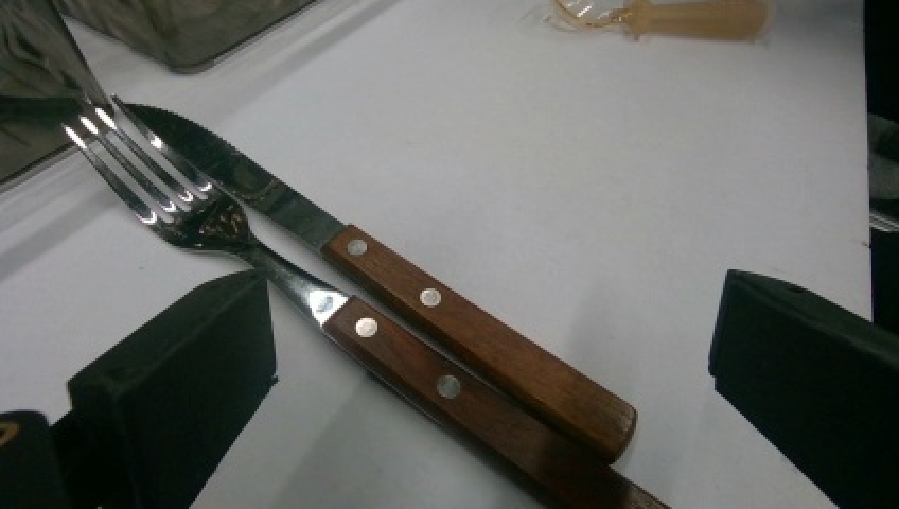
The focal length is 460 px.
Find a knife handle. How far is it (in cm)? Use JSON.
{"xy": [567, 397], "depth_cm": 11.4}
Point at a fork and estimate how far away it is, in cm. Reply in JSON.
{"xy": [196, 217], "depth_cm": 14.5}
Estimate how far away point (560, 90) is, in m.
0.210
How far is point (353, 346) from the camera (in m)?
0.121
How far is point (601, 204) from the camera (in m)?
0.170
